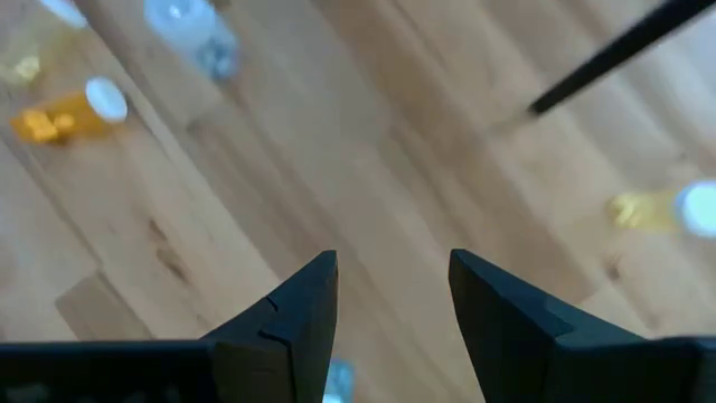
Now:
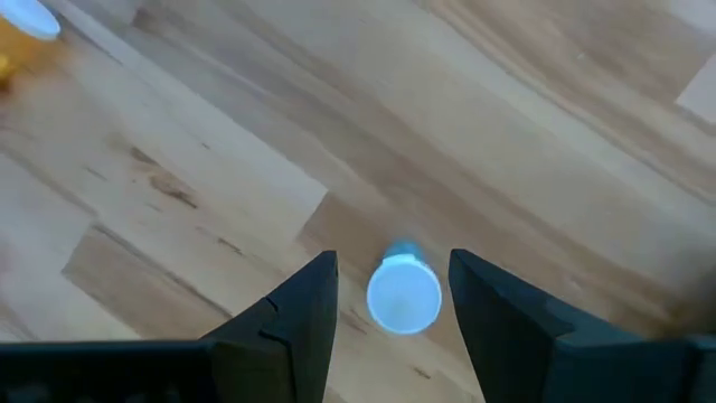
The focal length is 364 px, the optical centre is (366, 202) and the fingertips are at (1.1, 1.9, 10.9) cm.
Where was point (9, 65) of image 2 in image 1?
[74, 126]
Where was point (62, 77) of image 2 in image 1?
[115, 149]
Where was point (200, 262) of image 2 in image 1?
[175, 328]
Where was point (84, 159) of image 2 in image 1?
[108, 217]
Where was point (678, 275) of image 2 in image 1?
out of view
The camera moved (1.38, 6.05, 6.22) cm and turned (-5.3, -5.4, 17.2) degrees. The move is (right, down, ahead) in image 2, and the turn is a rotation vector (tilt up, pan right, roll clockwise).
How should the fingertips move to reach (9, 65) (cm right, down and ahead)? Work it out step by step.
In image 1: (74, 126)
Lens distortion: small
Corrected for the turn = (74, 126) rotated by (5.3, 5.4, -17.2) degrees = (110, 178)
Shift in y = 178 - 65 = 113 px
Pixels from centre = 178 - 202 = -24 px
Depth = (focal length * move down - pixels from centre * move ahead) / shift = (364 * 6.05 - (-24) * 6.22) / 113 = (2202.2 - (-149.28)) / 113 = 2351.48 / 113 = 20.8 cm
Right of the camera: about -20.6 cm
Down from the camera: about -7.9 cm
From the fingertips = (right, down, depth) - fingertips = (-20.6, -7.9, 20.8) - (1.1, 1.9, 10.9) = (-21.7, -9.8, 9.9) cm
If I closed now, would that point be between the fingertips? no
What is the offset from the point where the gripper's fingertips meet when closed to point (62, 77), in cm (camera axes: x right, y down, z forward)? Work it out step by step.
In image 1: (115, 149)
Lens distortion: small
Corrected for the turn = (115, 149) rotated by (5.3, 5.4, -17.2) degrees = (152, 187)
Shift in y = 187 - 77 = 110 px
Pixels from centre = 187 - 202 = -15 px
Depth = (focal length * move down - pixels from centre * move ahead) / shift = (364 * 6.05 - (-15) * 6.22) / 110 = (2202.2 - (-93.3)) / 110 = 2295.5 / 110 = 20.9 cm
Right of the camera: about -17.7 cm
Down from the camera: about -7.2 cm
From the fingertips = (right, down, depth) - fingertips = (-17.7, -7.2, 20.9) - (1.1, 1.9, 10.9) = (-18.8, -9.1, 10.0) cm
If I closed now, would that point be between the fingertips? no
